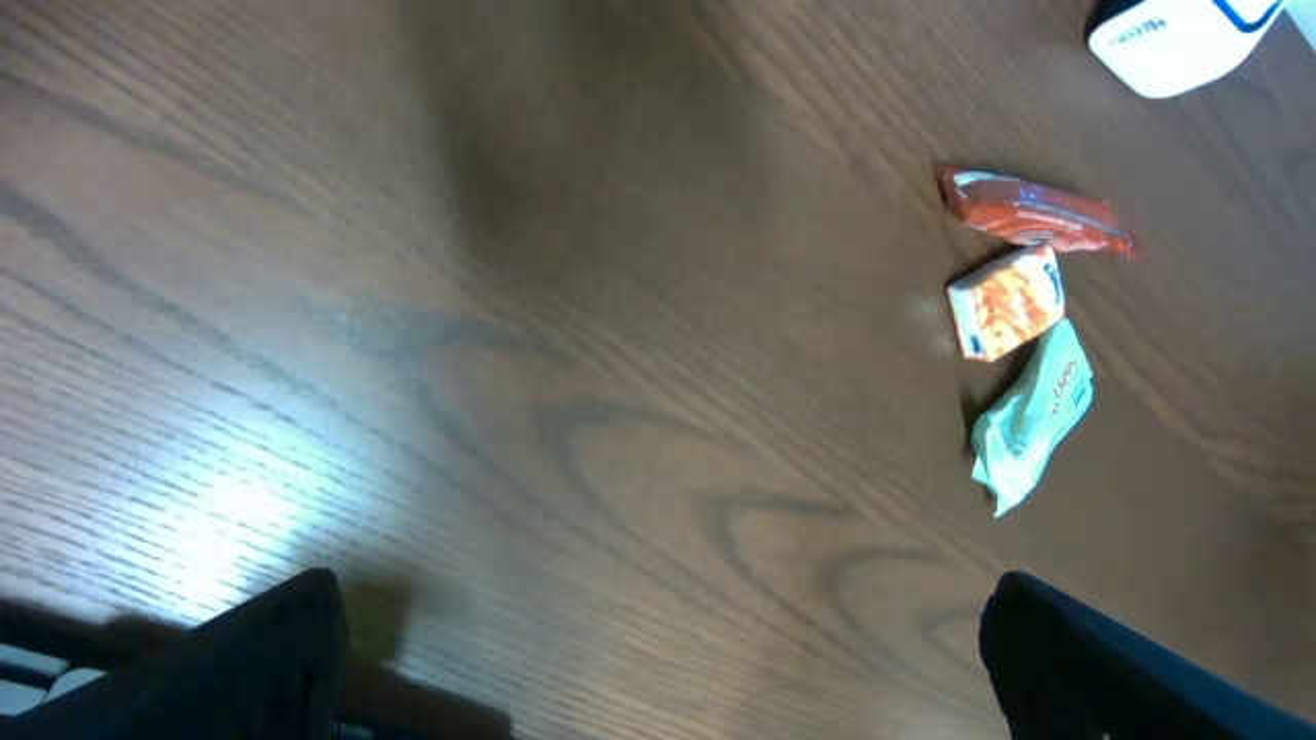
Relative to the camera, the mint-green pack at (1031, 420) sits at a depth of 0.453 m.
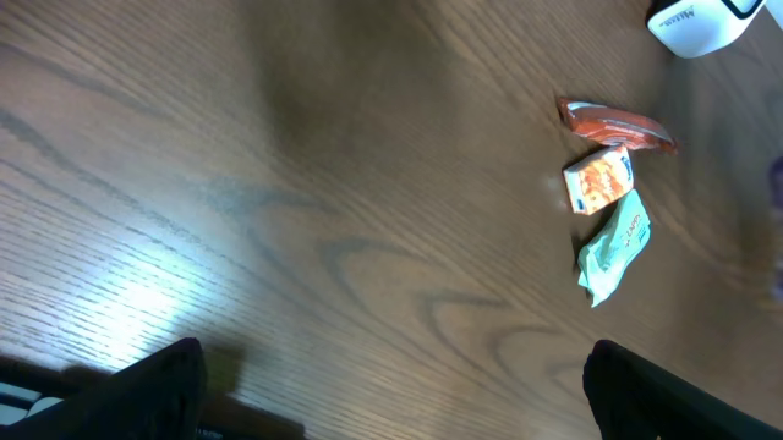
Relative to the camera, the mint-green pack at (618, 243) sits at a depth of 0.453 m.
